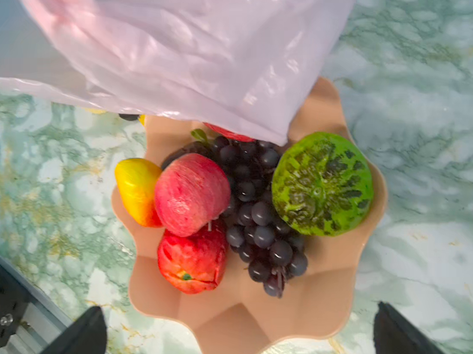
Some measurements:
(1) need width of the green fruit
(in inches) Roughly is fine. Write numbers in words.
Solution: Three inches
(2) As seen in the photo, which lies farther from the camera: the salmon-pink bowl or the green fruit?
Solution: The salmon-pink bowl
